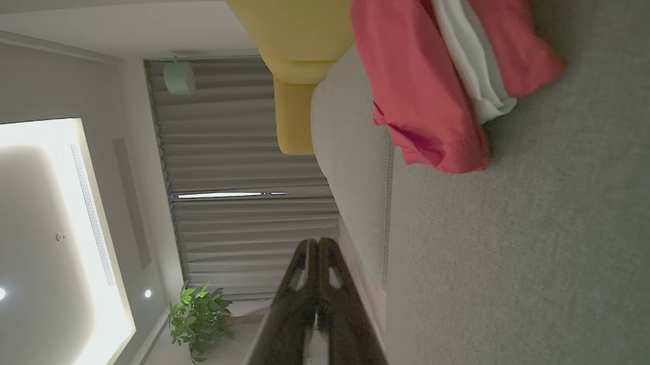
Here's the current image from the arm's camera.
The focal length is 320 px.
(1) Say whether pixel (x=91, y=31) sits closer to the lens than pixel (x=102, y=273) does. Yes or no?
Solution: Yes.
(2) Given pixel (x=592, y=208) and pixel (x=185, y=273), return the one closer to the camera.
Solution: pixel (x=592, y=208)
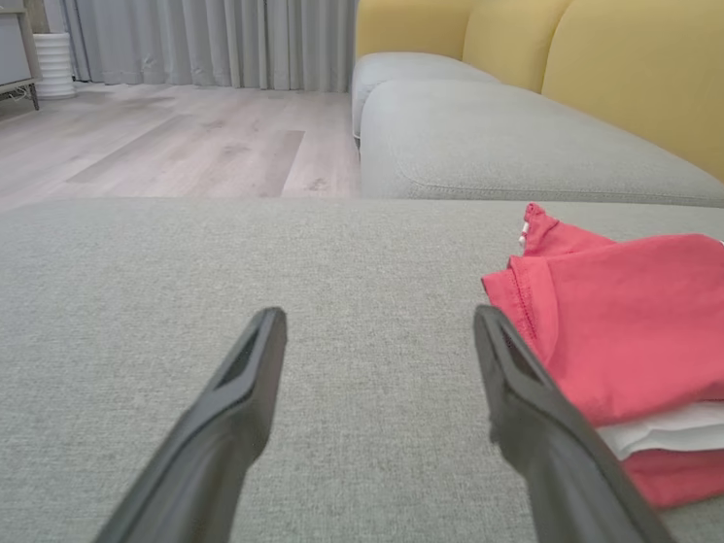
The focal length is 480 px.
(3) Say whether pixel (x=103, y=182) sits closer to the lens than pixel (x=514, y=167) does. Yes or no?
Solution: No.
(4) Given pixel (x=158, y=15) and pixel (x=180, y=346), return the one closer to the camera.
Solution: pixel (x=180, y=346)
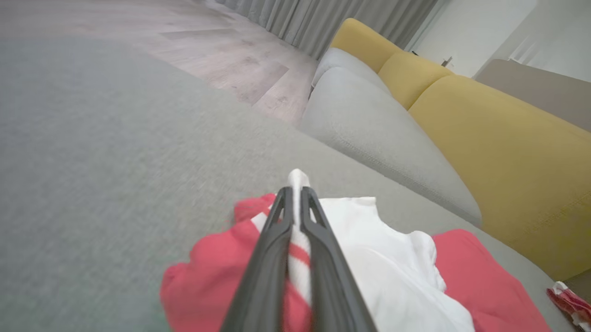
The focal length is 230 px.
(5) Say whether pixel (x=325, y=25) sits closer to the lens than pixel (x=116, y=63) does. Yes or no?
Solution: No.
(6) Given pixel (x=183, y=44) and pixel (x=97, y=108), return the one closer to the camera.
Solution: pixel (x=97, y=108)
